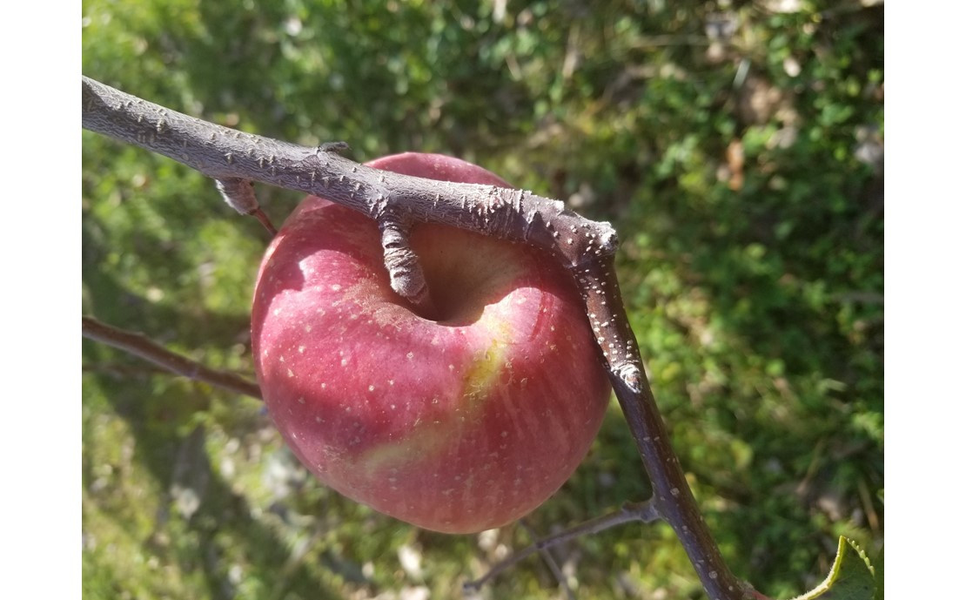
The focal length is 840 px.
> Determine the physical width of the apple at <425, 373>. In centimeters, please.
8.0 cm
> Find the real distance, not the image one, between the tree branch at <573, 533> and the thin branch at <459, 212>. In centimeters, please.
8.1 cm
